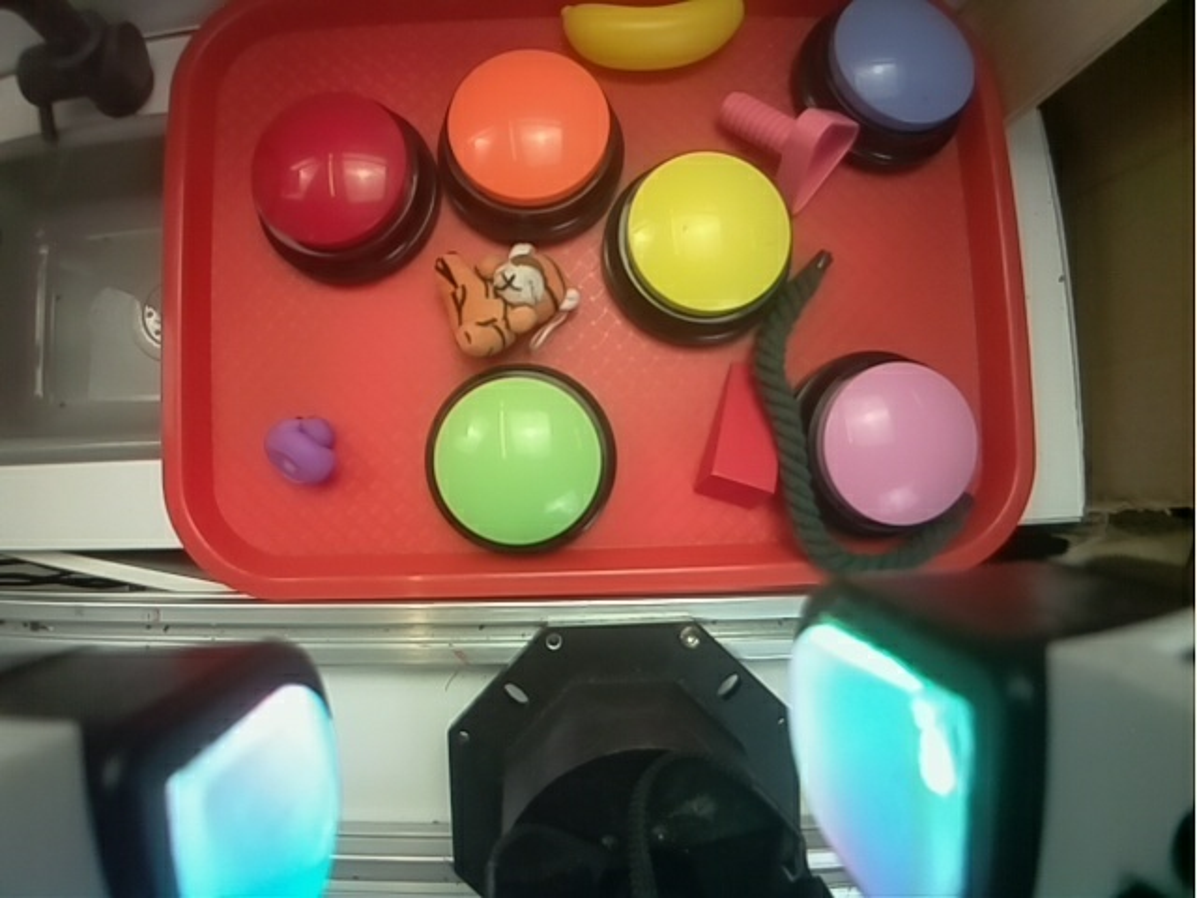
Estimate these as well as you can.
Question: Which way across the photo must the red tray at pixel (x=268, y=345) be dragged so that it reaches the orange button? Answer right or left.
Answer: right

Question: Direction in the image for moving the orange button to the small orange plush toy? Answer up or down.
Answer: down

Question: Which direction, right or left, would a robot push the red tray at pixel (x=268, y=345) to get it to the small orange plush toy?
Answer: right

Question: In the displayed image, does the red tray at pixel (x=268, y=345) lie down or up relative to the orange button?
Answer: down

